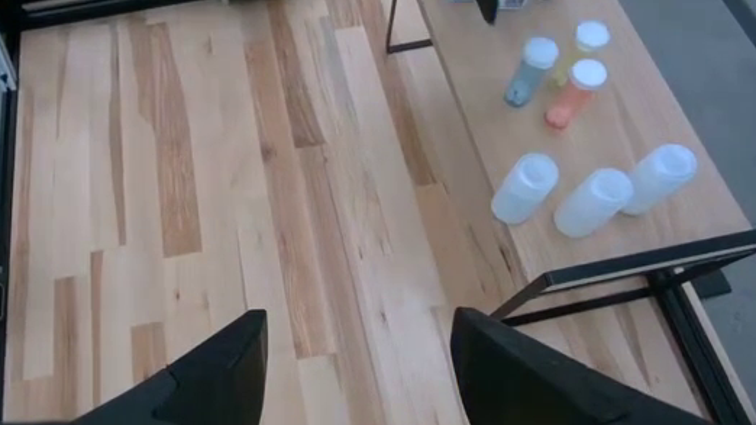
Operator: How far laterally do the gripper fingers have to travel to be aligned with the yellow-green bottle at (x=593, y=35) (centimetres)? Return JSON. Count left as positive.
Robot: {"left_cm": -22.1}
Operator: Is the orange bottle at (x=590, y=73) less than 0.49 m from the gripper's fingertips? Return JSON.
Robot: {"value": true}
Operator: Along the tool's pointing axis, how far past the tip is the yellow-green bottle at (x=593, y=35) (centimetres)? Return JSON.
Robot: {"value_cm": 33.6}
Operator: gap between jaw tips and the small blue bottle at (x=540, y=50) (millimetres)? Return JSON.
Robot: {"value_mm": 379}
